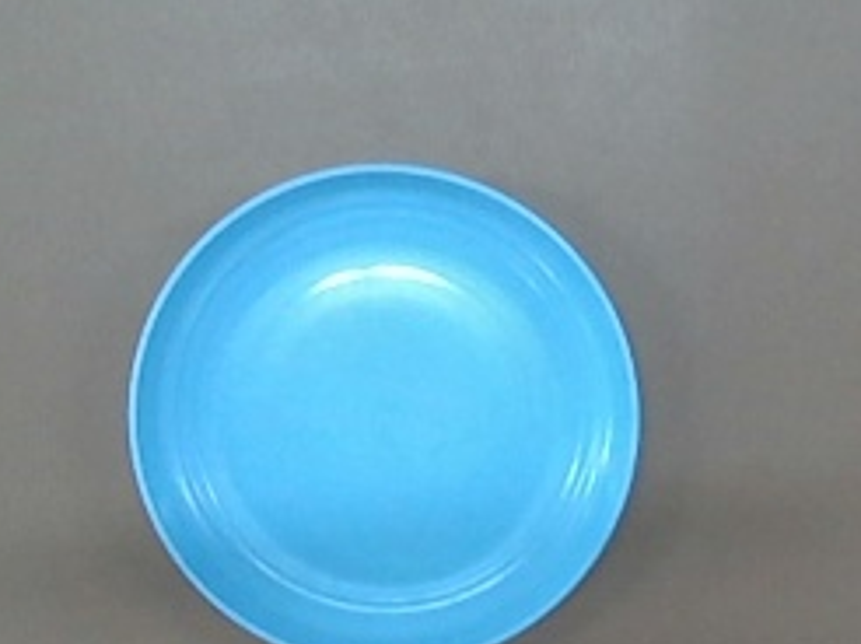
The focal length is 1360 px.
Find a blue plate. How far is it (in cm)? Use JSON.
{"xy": [386, 418], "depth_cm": 54.3}
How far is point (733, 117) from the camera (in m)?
0.53
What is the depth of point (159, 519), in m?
0.53
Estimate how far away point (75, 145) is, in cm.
53.1
